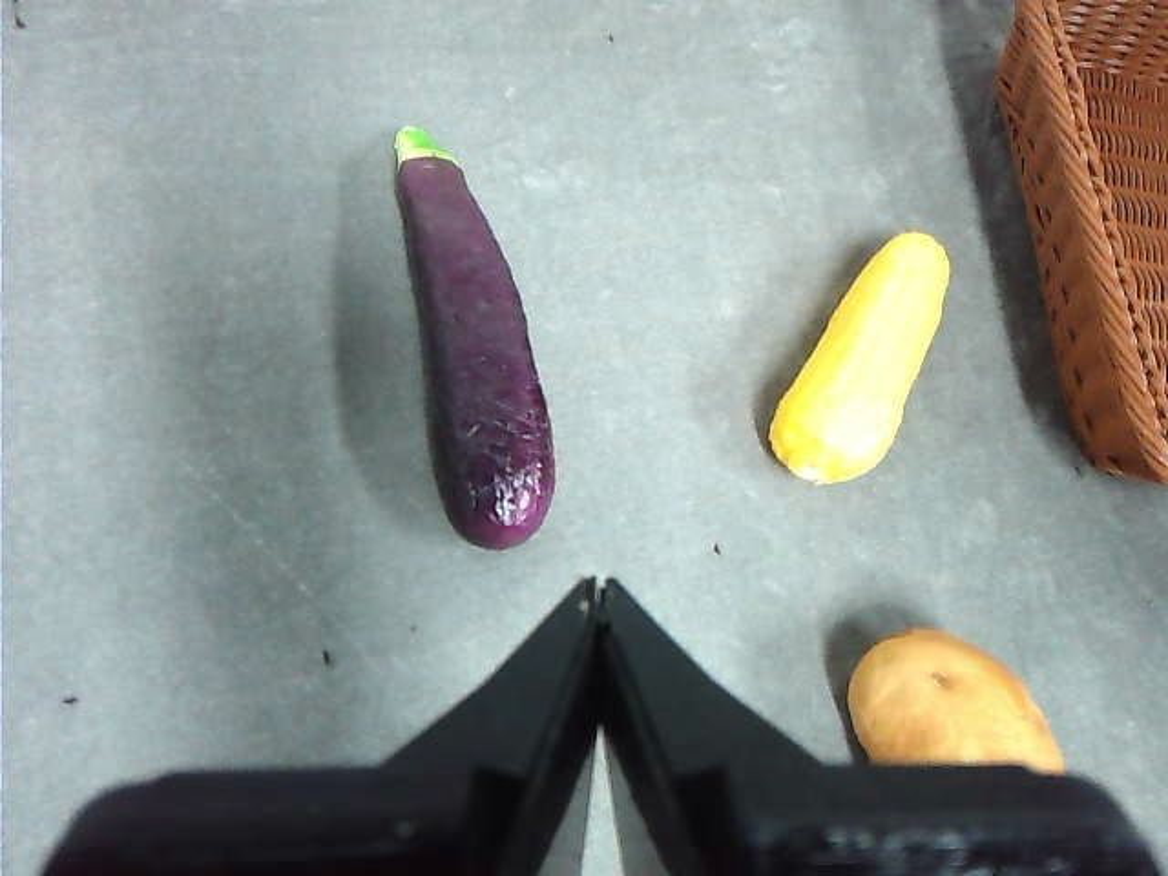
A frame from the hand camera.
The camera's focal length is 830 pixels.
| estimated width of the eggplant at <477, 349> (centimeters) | 3.8 |
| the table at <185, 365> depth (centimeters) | 28.9 |
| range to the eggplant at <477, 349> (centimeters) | 28.4 |
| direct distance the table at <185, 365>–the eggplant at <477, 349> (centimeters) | 10.2 |
